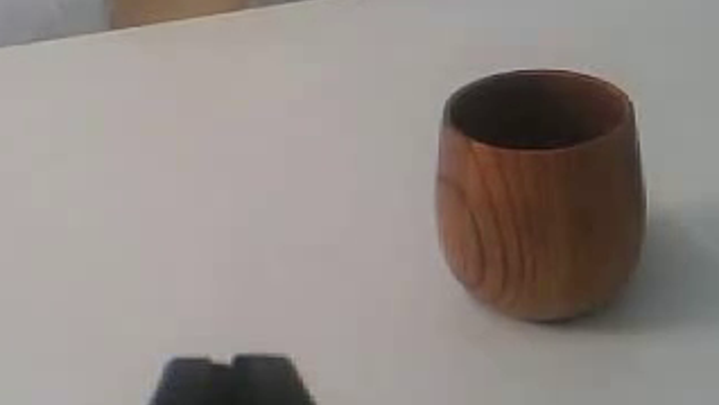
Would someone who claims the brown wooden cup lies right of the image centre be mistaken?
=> no
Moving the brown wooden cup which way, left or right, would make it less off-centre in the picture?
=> left
